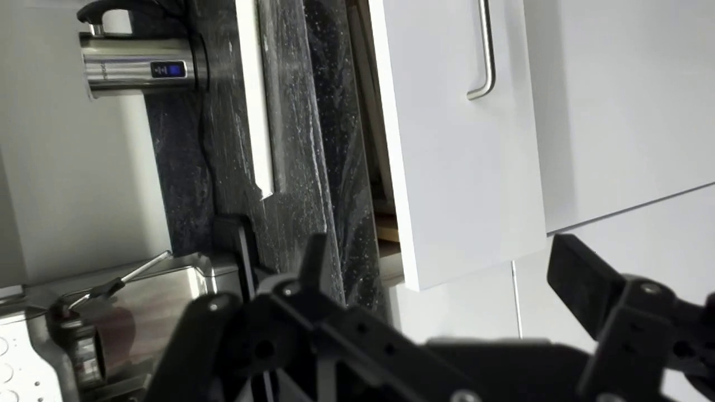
> Tell me the distance from the viewpoint to the handle at (489, 51). Give it in centimetres. Reply in plain English.
Maybe 33.0 centimeters.
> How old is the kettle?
The photo can't show how old the kettle is.
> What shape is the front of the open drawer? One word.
Rectangular
> Does point (393, 174) appear closer to the camera than point (198, 359) in this picture? (Y/N)
N.
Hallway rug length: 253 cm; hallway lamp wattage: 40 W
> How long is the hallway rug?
253 cm
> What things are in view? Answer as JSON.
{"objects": ["electric kettle", "dark countertop", "open white drawer", "metal drawer handle", "white cabinet fronts", "metal sink", "faucet", "black gripper"]}
